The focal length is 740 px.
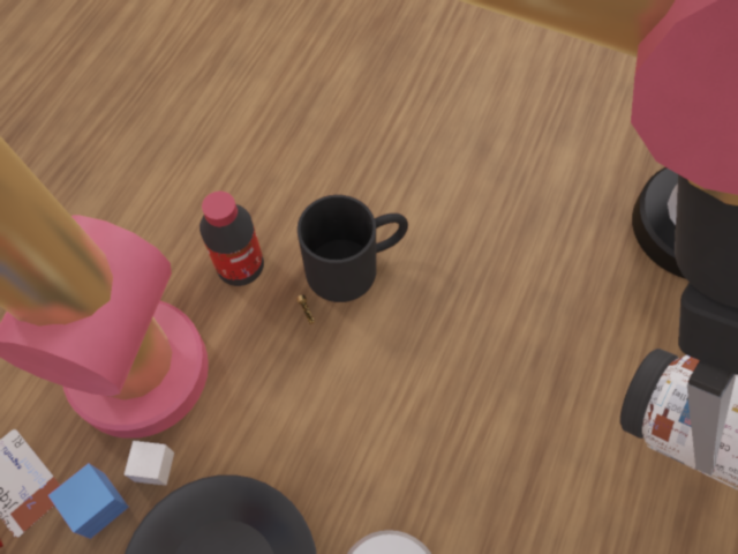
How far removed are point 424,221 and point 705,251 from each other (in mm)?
488

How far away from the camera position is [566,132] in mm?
841

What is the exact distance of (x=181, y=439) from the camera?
68.6 cm

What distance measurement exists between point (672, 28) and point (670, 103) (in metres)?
0.031

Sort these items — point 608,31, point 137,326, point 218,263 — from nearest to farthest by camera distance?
point 608,31 < point 137,326 < point 218,263

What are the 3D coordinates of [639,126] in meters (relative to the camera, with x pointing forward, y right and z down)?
(0.246, 0.091, -0.050)

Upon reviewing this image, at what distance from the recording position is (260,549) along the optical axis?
63.7cm

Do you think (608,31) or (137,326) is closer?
(608,31)

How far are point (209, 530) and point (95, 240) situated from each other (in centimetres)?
27.4

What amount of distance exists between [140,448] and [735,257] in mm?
523

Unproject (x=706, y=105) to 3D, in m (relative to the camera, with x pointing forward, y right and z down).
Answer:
(0.231, 0.106, -0.054)

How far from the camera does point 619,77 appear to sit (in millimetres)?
876

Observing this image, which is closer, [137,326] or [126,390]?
[137,326]

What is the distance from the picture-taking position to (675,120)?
0.786 ft

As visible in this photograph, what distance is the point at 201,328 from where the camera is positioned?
73.7cm

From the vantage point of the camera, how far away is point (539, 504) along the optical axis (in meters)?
0.655

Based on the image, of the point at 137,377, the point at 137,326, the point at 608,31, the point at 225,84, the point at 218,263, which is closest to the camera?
the point at 608,31

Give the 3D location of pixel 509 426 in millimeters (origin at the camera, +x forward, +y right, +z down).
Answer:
(687, 131, 140)

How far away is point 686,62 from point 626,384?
1.758ft

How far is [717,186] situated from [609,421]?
1.537 ft

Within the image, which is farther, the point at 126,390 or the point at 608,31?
the point at 126,390

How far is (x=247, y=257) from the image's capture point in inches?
28.21

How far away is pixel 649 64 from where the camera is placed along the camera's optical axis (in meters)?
0.222
